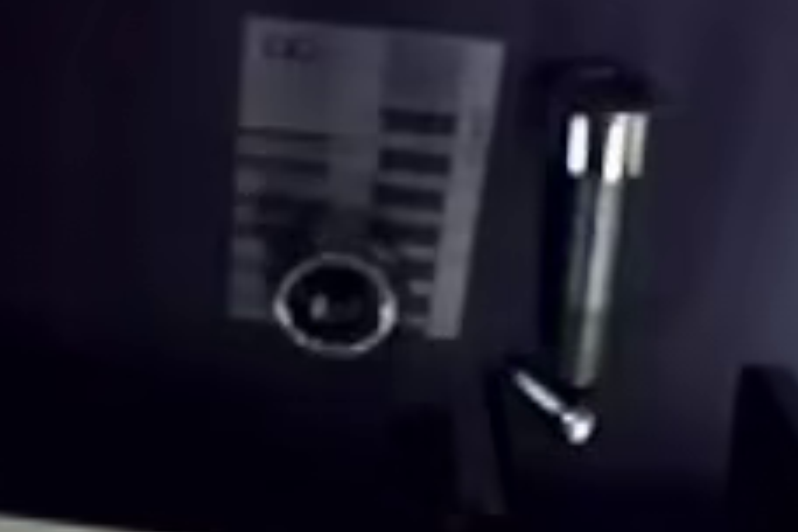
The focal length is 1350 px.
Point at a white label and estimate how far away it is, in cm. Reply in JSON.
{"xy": [362, 180], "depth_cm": 19.5}
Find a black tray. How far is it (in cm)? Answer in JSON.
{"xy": [29, 1], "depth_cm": 18.2}
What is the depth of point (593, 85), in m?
0.183
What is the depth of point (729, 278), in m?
0.203
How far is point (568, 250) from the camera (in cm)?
19.3
